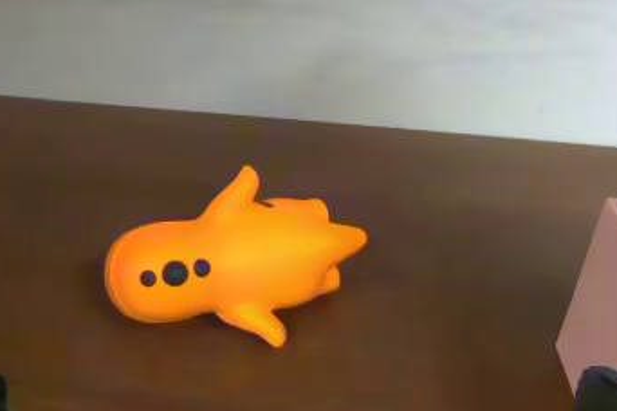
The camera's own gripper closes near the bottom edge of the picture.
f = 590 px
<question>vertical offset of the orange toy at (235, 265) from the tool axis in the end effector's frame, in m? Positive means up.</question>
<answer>-0.105</answer>
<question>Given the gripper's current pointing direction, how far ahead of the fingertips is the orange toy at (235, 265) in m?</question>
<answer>0.201</answer>
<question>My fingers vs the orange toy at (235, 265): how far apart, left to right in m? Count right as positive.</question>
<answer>-0.035</answer>
